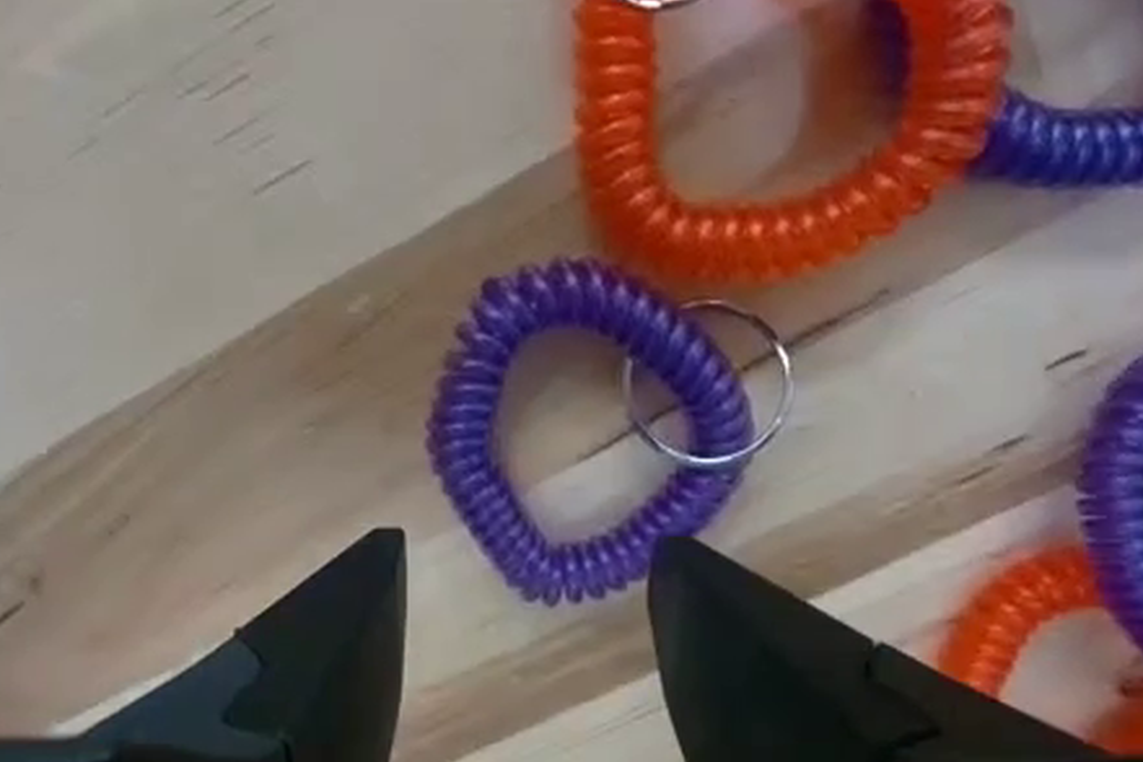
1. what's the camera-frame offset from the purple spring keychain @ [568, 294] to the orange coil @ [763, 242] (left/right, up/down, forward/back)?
Right: 2.5cm, up: 0.6cm, back: 0.6cm.
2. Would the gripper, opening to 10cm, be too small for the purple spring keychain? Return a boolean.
False
